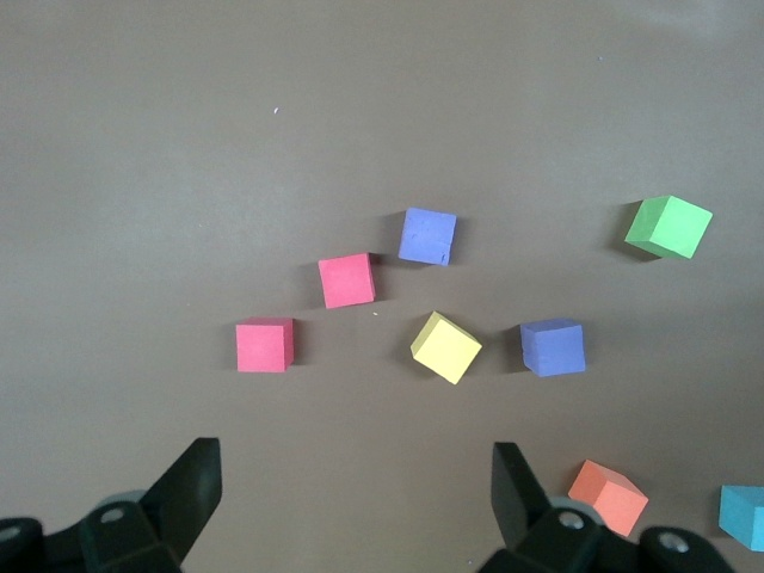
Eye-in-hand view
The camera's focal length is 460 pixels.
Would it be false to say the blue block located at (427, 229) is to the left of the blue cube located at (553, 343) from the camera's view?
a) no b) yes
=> a) no
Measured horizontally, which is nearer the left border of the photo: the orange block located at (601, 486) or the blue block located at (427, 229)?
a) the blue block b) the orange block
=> a) the blue block
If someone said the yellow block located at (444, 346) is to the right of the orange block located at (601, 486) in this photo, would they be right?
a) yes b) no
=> b) no
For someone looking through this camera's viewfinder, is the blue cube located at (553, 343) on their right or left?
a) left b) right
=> b) right
